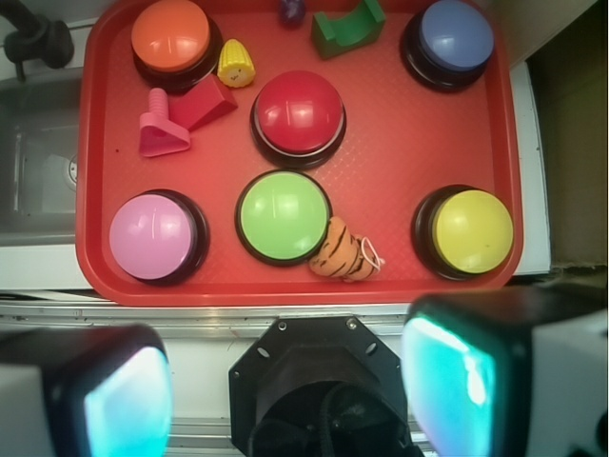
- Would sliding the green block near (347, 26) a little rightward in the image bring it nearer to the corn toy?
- No
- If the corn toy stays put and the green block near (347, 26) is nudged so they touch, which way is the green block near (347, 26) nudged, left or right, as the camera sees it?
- Left
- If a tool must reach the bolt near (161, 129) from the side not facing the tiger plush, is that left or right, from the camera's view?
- Left
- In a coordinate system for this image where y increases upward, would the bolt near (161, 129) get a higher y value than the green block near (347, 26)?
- No
